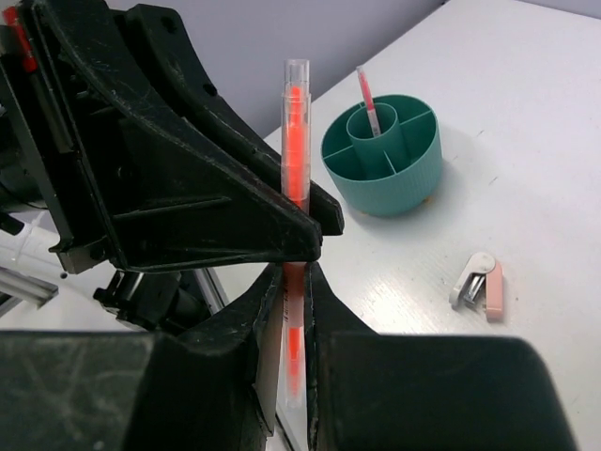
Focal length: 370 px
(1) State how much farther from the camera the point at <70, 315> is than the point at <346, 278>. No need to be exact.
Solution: 16 centimeters.
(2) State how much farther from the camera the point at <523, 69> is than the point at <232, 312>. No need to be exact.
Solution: 47 centimeters.
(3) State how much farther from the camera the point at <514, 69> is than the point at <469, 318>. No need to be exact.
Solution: 17 centimeters.
